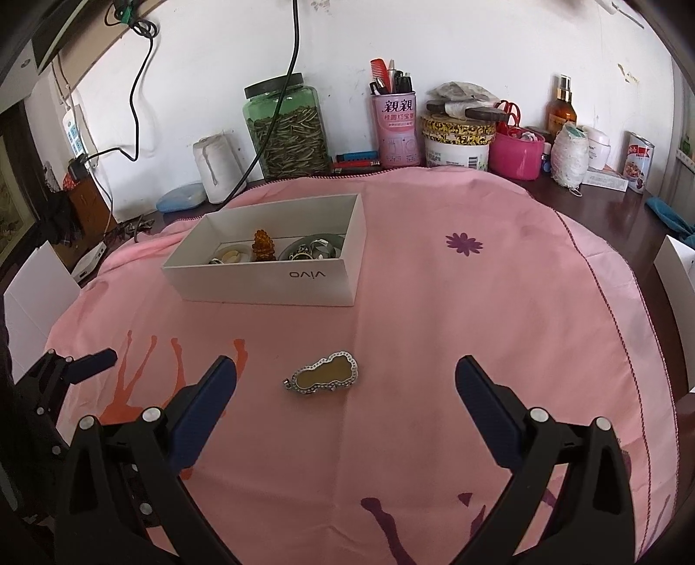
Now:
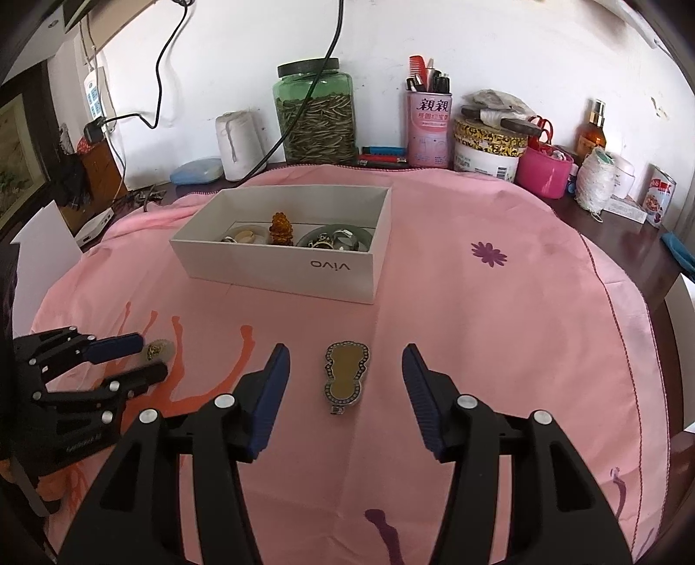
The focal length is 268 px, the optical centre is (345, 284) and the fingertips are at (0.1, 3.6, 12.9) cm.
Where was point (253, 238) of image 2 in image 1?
[239, 257]
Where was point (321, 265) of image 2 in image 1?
[299, 275]
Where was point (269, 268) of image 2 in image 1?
[253, 284]
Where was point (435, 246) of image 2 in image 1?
[410, 243]
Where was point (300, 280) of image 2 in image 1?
[282, 291]
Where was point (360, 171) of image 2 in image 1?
[334, 180]
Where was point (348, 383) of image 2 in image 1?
[333, 383]
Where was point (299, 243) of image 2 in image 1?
[280, 256]
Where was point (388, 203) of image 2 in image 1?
[359, 208]
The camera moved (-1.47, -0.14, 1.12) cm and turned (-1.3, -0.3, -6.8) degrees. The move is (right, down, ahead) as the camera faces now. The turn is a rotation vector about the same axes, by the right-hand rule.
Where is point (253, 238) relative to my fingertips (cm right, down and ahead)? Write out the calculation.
Match in image 1: (239, 257)
Lens distortion: small
Without the rotation = (239, 257) rotated by (1.3, 0.3, 6.8) degrees = (245, 239)
Parallax in x = 245 - 253 = -8 px, too small to triangulate
Depth ≈ 25.6 cm
Right of the camera ≈ -9.3 cm
Down from the camera ≈ -4.6 cm
From the fingertips = (right, down, depth) - fingertips = (-9.3, -4.6, 25.6) - (0.1, 3.6, 12.9) = (-9.4, -8.2, 12.7) cm
If I closed now, would that point be between the fingertips? no
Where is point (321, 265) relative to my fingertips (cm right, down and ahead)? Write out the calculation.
Match in image 1: (299, 275)
Lens distortion: small
Without the rotation = (299, 275) rotated by (1.3, 0.3, 6.8) degrees = (302, 264)
Parallax in x = 302 - 321 = -19 px
Pixels from centre = 302 - 345 = -43 px
Depth = (focal length × move right - pixels from centre × move ahead) / parallax = (268 × (-1.47) - (-43) × 1.12) / (-19) = (-393.96 - (-48.16)) / (-19) = -345.8 / (-19) = 18.2 cm
Right of the camera = (x - centre x) × depth / focal length = (321 - 345) × 18.2 / 268 = -1.6 cm
Down from the camera = (y - centre y) × depth / focal length = (265 - 284) × 18.2 / 268 = -1.3 cm
From the fingertips = (right, down, depth) - fingertips = (-1.6, -1.3, 18.2) - (0.1, 3.6, 12.9) = (-1.7, -4.9, 5.3) cm
If I closed now, would that point be between the fingertips? no
